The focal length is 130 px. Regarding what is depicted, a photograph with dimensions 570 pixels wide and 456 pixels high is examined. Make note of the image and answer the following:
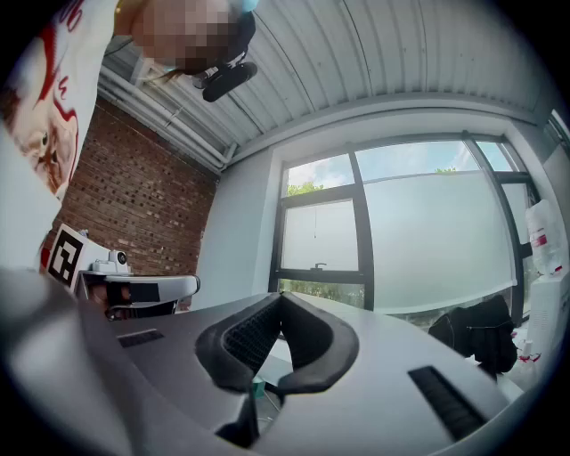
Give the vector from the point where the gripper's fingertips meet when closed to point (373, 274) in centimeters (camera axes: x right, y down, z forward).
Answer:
(71.5, 33.9, 81.7)

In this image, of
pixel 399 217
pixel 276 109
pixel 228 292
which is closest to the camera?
pixel 399 217

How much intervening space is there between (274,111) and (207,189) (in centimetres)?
153.0

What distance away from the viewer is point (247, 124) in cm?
166.8

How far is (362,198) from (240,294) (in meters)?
1.485

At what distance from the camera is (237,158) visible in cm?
200.3

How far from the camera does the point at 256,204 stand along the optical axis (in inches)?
57.30

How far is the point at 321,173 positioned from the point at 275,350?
2.031 meters

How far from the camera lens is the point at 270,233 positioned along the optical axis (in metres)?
1.454

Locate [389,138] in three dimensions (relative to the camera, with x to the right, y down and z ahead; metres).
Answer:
(1.305, -1.081, 1.247)

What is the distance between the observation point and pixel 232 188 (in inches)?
72.79

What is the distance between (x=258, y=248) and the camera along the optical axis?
1.261 metres

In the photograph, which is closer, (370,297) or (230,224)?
(370,297)

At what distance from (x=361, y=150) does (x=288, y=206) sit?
117.7 centimetres

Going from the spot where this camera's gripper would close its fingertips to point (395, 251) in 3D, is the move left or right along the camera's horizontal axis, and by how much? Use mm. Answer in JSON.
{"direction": "right", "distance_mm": 954}

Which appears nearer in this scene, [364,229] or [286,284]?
[364,229]

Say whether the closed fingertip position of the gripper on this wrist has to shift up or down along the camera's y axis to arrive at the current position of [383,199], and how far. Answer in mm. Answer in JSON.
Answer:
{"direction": "up", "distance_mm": 312}

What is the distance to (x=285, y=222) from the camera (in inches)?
62.02

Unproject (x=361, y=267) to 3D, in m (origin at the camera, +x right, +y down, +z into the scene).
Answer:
(0.641, 0.353, 1.013)

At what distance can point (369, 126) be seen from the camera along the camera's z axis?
1.190 meters

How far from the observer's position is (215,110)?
4.686 ft

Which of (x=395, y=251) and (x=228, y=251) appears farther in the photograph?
(x=228, y=251)

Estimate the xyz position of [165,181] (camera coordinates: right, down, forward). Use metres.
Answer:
(-1.571, -0.583, 1.387)

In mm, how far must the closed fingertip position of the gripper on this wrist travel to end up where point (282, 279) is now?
1336

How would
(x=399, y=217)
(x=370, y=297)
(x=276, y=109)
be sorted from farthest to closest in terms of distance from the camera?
(x=276, y=109) > (x=399, y=217) > (x=370, y=297)

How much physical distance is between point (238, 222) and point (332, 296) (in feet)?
4.134

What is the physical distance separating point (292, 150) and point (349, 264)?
1578 millimetres
